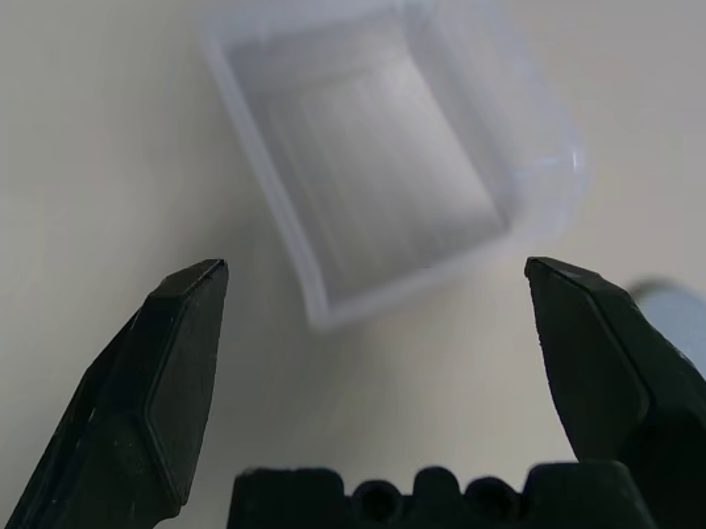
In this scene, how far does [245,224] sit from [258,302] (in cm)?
3.3

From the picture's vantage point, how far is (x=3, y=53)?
214 mm

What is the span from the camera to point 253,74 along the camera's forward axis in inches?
8.57

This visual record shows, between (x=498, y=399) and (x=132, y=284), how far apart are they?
0.15 m

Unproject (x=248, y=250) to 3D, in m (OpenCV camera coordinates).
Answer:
(-0.042, -0.006, 0.204)

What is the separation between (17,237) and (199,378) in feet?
0.44

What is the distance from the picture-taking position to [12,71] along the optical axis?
212 mm

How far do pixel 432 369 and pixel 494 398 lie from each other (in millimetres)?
26

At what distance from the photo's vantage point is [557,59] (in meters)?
0.26

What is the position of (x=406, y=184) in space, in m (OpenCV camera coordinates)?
(0.022, -0.033, 0.216)

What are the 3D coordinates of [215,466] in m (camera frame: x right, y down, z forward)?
(-0.047, 0.070, 0.179)

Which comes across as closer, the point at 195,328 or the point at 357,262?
the point at 195,328

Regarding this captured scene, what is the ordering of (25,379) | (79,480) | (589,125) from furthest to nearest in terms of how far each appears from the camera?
(589,125), (25,379), (79,480)

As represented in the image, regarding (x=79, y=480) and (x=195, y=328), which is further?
(x=195, y=328)

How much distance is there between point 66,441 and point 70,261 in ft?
0.46

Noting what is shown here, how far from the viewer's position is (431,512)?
6.1 centimetres

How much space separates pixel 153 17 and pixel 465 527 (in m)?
0.25

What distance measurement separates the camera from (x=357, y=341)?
20.0 cm

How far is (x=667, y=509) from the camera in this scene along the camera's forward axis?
7.8 centimetres

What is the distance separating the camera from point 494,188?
0.22 metres

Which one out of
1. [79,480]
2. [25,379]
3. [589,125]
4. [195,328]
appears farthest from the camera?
[589,125]

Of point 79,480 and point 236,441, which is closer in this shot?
point 79,480

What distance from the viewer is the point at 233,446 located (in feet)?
0.60
